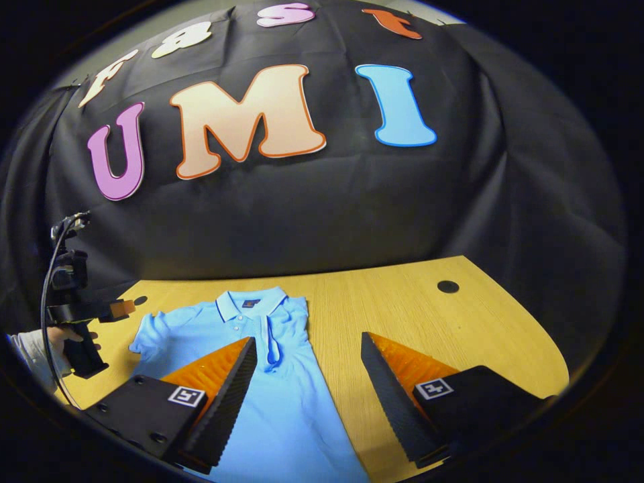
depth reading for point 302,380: 25.4 centimetres
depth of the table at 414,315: 37.7 centimetres
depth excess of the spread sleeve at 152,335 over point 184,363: 5.6 centimetres
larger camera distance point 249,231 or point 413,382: point 249,231
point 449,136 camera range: 44.1 centimetres
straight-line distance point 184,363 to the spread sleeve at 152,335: 14.2 centimetres
